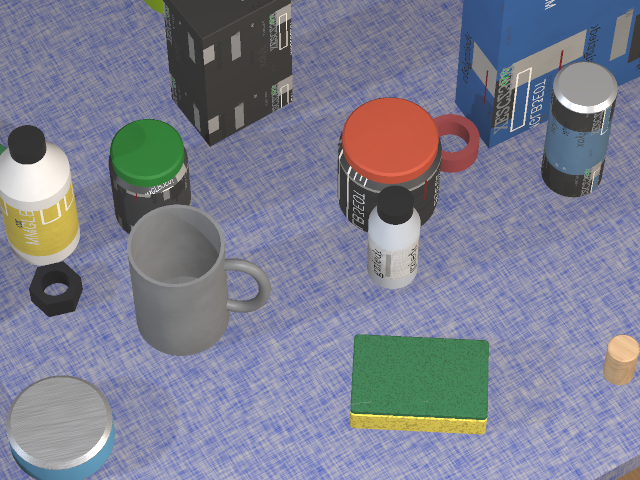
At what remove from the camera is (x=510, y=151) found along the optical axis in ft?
6.697

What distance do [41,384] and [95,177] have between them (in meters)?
0.229

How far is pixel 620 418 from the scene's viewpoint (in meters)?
1.900

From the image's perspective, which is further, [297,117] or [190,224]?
[297,117]

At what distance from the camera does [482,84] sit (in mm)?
1989

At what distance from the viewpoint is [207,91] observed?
6.478 feet

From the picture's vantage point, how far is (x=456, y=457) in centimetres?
188.1

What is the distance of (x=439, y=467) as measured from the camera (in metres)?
1.877

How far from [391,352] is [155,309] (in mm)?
195

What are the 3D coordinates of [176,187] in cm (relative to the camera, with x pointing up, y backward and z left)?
(4.4, -193.4, 11.9)

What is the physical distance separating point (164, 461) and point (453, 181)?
36.3cm

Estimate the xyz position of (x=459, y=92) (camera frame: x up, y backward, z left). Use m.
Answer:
(0.130, -2.047, -0.123)

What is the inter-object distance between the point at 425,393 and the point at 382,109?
0.808 ft

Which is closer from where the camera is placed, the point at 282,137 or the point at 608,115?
the point at 608,115

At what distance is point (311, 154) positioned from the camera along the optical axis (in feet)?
6.692

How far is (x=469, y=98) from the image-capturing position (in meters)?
2.031
